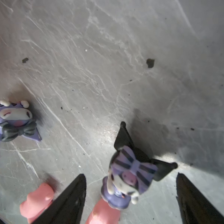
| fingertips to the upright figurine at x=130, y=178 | 0.010 m |
